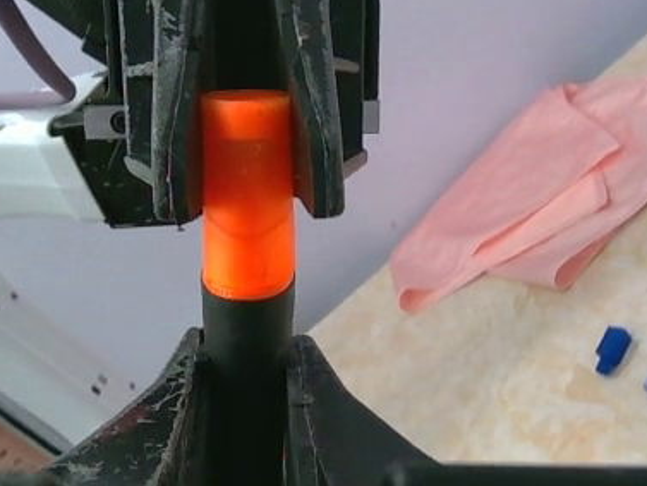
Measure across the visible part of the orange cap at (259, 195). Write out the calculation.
Actual size ≈ 1.4 cm
Edge pixels: (205, 195), (292, 195)
Size in the image = 292 - 205 = 87 px
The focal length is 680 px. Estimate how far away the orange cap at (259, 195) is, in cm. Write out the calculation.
Depth = focal length · actual size / size in the image = 680 · 1.4 / 87 = 10.9 cm
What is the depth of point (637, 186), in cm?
54.4
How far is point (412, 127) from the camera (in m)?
0.773
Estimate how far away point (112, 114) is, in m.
0.180
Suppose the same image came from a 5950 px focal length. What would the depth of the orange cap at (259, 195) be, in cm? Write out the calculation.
Depth = focal length · actual size / size in the image = 5950 · 1.4 / 87 = 95.7 cm
